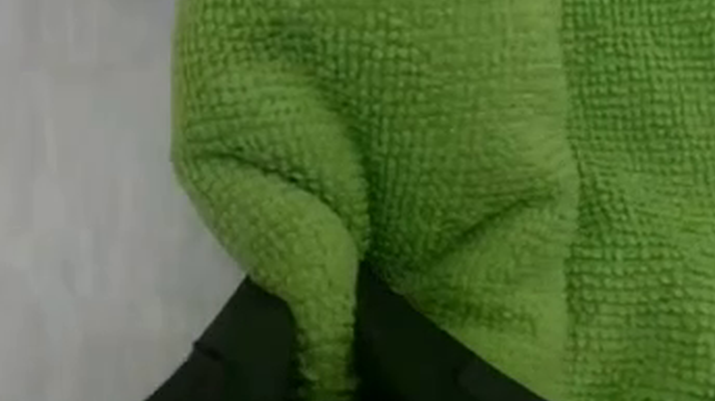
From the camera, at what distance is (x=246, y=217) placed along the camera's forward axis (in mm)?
92

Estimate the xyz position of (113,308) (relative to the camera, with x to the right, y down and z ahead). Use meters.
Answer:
(-0.048, 0.022, 0.129)

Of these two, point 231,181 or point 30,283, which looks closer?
point 231,181

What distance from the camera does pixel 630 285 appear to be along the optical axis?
0.118 m

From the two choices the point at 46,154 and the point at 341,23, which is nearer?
the point at 341,23

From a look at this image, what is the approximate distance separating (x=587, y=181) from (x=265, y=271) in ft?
0.201

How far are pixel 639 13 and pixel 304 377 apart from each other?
90 millimetres

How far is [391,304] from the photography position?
3.56 inches

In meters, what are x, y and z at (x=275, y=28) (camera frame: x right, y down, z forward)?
(-0.012, -0.024, 0.094)

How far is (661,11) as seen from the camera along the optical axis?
127mm

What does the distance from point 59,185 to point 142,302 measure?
0.099 ft

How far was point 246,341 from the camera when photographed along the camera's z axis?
7.5 centimetres

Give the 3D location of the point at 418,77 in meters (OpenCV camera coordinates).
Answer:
(0.008, -0.018, 0.099)

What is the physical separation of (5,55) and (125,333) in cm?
6.6

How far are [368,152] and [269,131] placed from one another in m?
0.016

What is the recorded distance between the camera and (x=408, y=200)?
0.103m

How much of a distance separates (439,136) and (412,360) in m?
0.038

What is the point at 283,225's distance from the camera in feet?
0.299

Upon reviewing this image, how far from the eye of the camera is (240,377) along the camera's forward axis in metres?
0.067

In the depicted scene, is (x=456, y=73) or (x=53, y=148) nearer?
(x=456, y=73)

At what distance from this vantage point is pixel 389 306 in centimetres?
9.0
